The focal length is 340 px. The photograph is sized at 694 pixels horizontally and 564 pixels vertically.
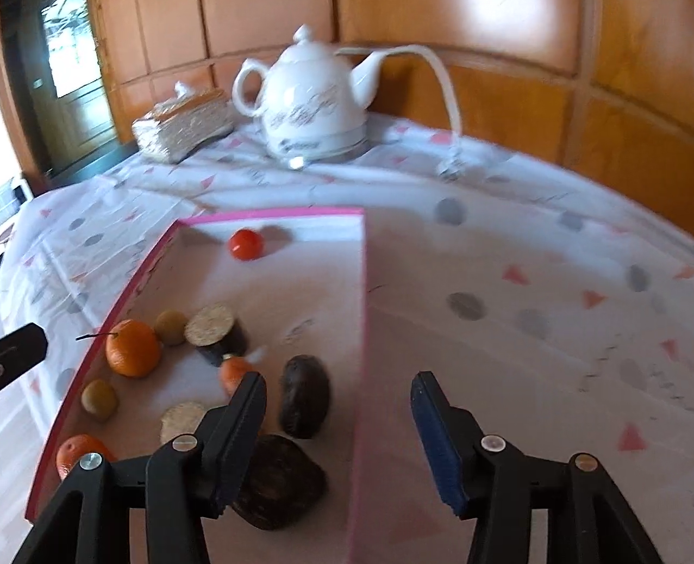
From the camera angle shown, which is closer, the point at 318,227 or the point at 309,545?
the point at 309,545

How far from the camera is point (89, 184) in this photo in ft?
1.706

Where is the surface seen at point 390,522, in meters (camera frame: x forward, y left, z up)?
(0.135, -0.023, -0.119)

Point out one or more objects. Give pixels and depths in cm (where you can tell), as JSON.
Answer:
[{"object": "white floral kettle", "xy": [315, 113], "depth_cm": 38.8}, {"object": "red tomato", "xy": [245, 244], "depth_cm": 27.5}, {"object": "pink-rimmed tray", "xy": [360, 345]}, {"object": "small carrot", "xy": [235, 372]}, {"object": "gold tissue box", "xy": [185, 124], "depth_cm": 50.6}]

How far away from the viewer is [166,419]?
15.3cm

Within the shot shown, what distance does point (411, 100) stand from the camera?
45.5 centimetres

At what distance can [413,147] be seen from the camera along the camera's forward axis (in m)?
0.462

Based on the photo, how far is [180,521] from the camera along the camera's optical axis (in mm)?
47

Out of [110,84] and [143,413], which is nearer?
[143,413]

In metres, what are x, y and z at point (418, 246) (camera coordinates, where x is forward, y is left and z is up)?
(0.290, -0.063, 0.032)

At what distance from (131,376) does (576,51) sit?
0.566 m

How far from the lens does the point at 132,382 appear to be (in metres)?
0.195

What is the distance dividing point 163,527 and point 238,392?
0.183 ft

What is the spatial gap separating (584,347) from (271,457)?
23.1 centimetres

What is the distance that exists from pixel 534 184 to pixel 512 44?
7.60 inches

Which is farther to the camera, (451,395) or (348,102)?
(348,102)

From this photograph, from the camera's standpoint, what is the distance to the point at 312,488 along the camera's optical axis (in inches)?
5.14

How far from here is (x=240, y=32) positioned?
1.765 feet
